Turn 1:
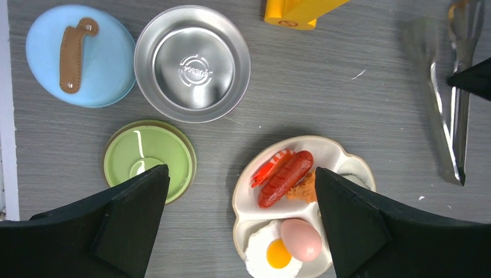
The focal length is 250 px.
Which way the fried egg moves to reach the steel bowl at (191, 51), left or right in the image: left.
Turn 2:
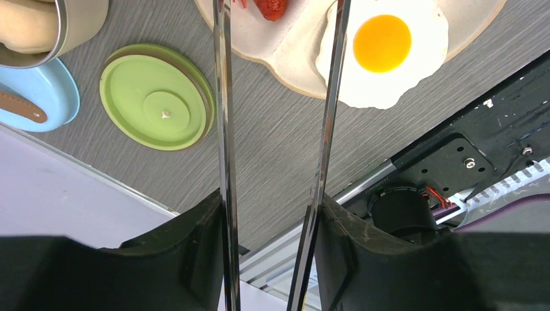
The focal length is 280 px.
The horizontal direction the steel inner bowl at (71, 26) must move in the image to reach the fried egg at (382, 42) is right.
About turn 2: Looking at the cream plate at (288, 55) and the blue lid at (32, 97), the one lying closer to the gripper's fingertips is the cream plate.
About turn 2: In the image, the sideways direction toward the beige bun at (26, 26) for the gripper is left.
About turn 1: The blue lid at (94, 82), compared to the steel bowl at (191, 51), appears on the left side in the image.
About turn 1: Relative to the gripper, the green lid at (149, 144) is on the left.
